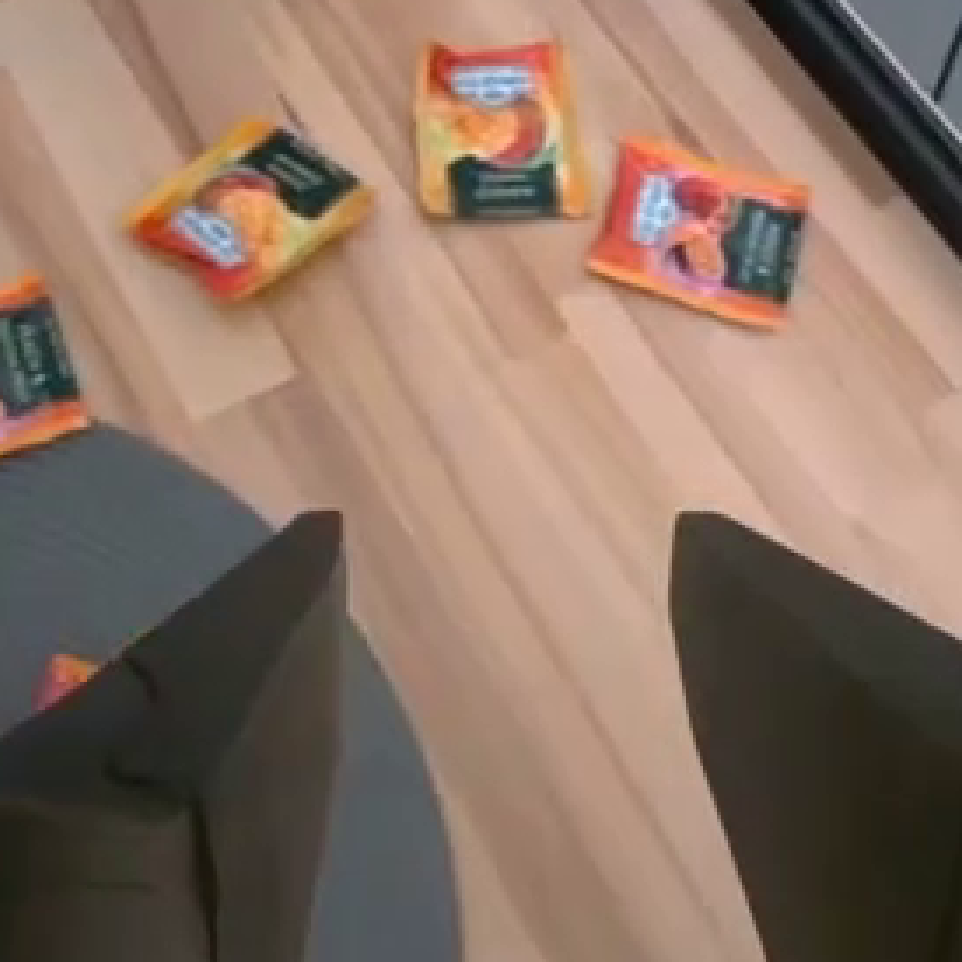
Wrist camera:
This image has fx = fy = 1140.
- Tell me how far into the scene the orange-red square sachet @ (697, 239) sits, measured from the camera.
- 433 mm
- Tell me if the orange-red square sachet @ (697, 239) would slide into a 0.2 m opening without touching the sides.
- yes
